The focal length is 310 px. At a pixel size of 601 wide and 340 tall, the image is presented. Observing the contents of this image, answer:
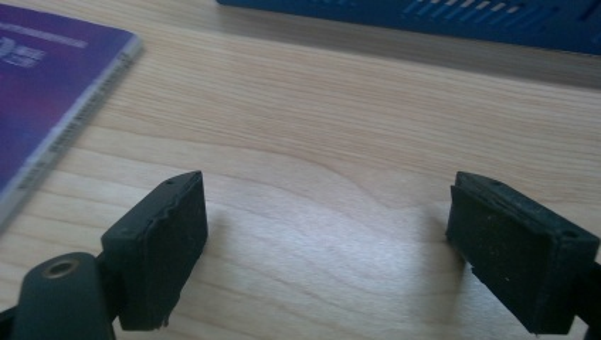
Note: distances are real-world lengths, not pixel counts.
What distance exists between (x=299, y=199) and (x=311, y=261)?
0.022 meters

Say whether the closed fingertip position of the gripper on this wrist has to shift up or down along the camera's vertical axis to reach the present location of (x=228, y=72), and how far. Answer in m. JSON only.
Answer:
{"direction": "up", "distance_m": 0.050}

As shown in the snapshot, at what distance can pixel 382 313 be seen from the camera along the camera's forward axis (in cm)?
9.0

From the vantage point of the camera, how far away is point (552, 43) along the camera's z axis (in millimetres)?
138

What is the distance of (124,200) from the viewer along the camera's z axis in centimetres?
11.0

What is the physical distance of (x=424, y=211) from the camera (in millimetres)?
105

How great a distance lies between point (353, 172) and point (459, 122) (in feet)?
0.162

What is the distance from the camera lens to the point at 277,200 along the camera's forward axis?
108 millimetres

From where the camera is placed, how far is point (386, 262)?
97 millimetres

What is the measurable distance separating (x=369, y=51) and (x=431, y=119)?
1.77 inches

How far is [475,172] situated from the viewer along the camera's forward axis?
0.112 meters

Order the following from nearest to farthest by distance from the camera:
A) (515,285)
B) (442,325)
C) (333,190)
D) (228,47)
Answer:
(515,285) → (442,325) → (333,190) → (228,47)

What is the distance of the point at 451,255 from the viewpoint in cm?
9.8

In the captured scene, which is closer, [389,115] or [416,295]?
[416,295]

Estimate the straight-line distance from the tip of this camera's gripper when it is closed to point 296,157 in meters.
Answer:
0.015

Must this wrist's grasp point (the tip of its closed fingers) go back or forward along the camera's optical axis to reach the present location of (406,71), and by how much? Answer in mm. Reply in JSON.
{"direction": "forward", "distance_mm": 24}

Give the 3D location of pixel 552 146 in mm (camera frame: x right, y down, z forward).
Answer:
(96, -9, 116)

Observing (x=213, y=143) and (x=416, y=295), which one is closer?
(x=416, y=295)

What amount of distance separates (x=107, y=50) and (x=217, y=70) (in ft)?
0.161

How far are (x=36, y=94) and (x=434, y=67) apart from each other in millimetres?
168

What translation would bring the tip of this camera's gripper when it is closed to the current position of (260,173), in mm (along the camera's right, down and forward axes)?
(-23, -5, 1)

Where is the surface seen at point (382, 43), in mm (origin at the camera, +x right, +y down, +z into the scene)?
(39, -60, 146)

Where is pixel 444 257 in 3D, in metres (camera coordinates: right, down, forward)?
(0.046, 0.028, 0.098)

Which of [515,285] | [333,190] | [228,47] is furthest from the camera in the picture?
[228,47]

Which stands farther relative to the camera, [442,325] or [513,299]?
[442,325]

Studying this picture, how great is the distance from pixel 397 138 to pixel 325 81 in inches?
1.59

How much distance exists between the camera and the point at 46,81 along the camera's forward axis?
12.7 centimetres
